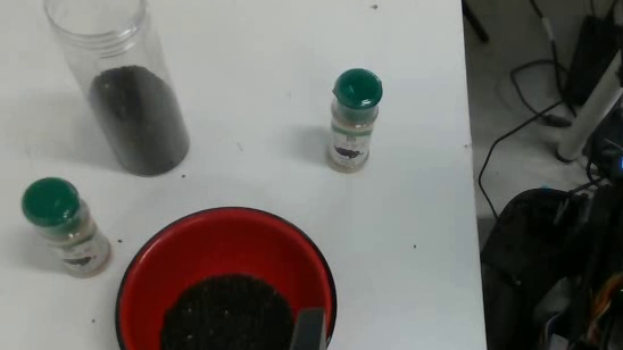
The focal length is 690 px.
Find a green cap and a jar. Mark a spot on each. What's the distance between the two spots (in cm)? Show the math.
Green cap: at (51, 202), depth ≈ 46.6 cm
Jar: at (99, 18), depth ≈ 44.7 cm
Difference across the image ≈ 12.4 cm
Depth difference = 46.6 − 44.7 = 1.9 cm
Total distance = √(difference across the image² + depth difference²) = √(12.4² + 1.9²) = 12.5 cm
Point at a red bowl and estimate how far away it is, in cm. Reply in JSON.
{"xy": [223, 240], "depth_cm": 53.7}
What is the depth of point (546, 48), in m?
1.33
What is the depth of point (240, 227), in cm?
52.9
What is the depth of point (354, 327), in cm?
55.5
